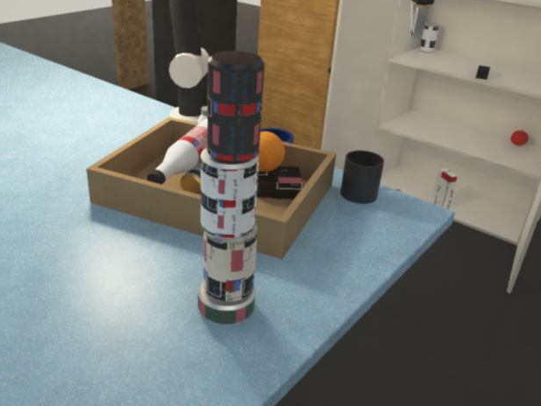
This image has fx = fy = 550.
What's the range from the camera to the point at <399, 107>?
270.0cm or so.
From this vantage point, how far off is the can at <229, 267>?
74.5cm from the camera.
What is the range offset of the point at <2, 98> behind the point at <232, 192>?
Estimated 81.4cm.
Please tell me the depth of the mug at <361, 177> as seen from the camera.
The mug at <361, 177> sits about 109.2cm away.
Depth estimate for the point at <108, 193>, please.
102.3cm.
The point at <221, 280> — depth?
The point at <221, 280> sits about 75.8cm away.
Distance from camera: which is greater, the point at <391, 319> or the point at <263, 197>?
It would be the point at <391, 319>.
